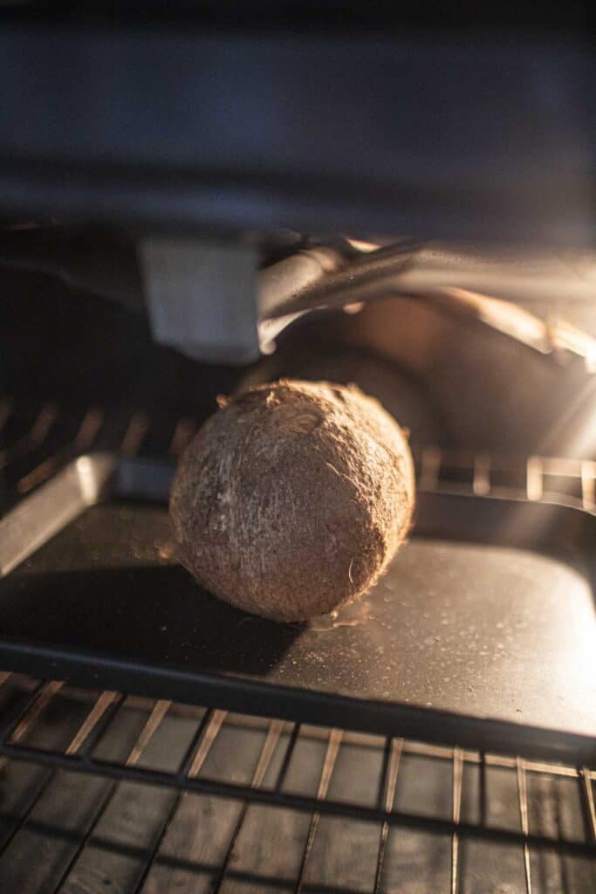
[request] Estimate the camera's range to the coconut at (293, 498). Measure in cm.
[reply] about 57.0 cm
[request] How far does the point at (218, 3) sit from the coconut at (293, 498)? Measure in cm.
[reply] about 24.9 cm
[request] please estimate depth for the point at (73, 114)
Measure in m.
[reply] about 0.385 m
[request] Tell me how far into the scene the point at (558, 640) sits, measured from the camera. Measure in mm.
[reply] about 594 mm
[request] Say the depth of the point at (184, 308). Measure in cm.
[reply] about 44.7 cm
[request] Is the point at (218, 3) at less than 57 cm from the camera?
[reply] yes
